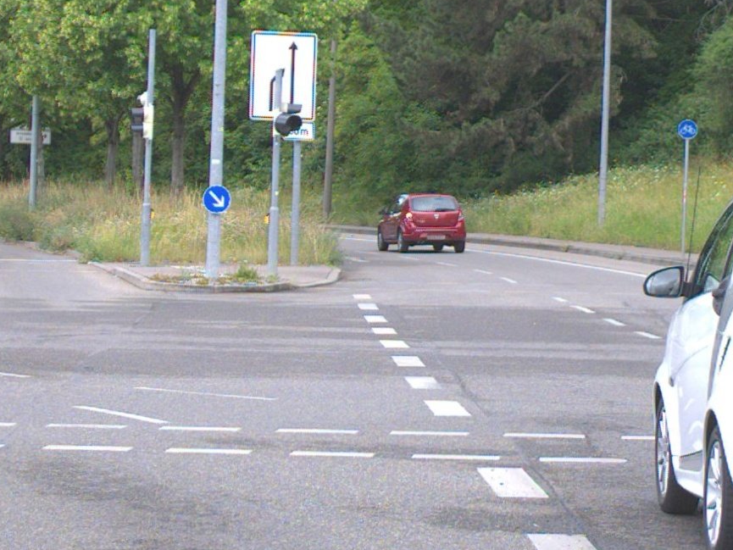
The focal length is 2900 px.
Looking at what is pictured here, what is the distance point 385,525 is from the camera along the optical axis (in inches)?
504

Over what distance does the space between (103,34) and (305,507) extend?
47.6 m

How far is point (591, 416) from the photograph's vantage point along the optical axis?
19.5 metres

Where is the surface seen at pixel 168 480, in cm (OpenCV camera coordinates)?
(-100, 103, 1467)

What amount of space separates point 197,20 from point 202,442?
44.4 m

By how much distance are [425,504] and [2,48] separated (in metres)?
66.0

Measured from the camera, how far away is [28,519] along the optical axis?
41.8 feet

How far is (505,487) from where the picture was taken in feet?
47.9

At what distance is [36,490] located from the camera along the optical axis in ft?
45.7

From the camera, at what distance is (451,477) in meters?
15.3

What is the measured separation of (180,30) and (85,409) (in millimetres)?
41916

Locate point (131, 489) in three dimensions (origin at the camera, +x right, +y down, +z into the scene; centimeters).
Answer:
(-114, 104, 1413)

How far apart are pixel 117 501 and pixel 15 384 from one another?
8752 mm

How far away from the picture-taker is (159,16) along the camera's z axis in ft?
199

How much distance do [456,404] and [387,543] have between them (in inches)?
331

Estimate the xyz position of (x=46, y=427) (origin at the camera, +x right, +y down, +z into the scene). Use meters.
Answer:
(-2.00, 0.94, 18.11)

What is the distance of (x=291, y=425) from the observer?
18.5 m

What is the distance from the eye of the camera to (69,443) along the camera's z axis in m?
16.7
